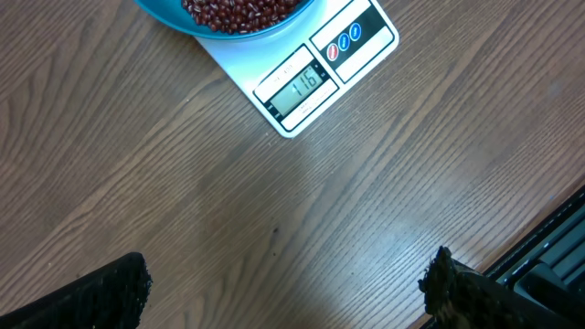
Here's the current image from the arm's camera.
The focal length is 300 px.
[INFO] line length the dark rail at pixel x=548, y=256 to the scale at pixel x=311, y=83: 32.8 cm
[INFO] point x=28, y=74 to point x=450, y=241 straight line: 47.7 cm
[INFO] the scale at pixel x=311, y=83 observed depth: 28.8 cm
